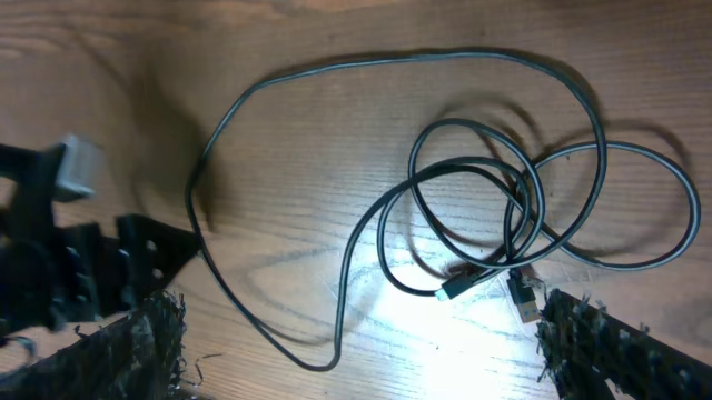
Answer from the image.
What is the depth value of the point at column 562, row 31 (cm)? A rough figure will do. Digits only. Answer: 22
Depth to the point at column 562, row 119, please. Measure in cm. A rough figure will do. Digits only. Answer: 23
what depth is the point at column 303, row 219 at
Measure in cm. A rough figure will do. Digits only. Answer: 30
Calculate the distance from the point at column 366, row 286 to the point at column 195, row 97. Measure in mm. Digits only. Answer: 219
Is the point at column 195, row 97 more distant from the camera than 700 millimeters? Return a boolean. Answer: False
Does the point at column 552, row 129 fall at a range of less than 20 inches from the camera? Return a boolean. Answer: True
